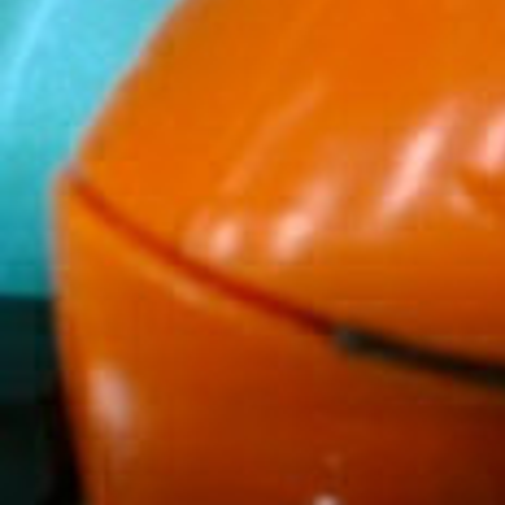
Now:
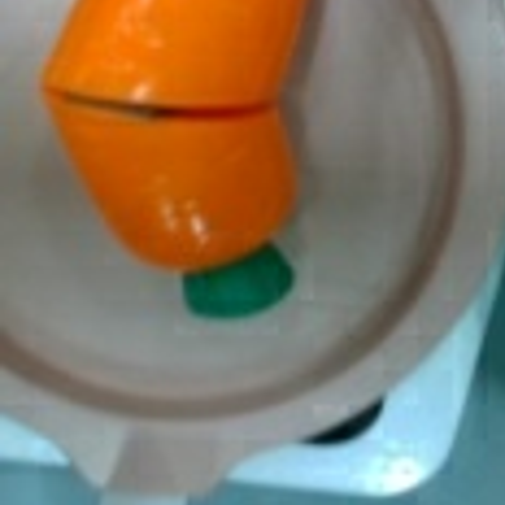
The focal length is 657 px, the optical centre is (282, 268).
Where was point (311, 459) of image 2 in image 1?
out of view
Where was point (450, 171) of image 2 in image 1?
out of view
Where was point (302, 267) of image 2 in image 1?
out of view
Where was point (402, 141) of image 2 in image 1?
out of view
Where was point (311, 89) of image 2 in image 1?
out of view
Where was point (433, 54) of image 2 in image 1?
out of view
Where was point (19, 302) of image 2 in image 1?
out of view
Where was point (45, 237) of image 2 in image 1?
out of view
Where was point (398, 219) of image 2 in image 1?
out of view
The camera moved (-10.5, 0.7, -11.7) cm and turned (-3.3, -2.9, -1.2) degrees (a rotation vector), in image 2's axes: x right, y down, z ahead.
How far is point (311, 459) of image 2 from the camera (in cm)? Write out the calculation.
Match in image 1: out of view, so can't triangulate
Estimated depth: about 17.4 cm
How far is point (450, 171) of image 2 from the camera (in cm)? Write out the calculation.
Match in image 1: out of view, so can't triangulate
Estimated depth: about 12.9 cm
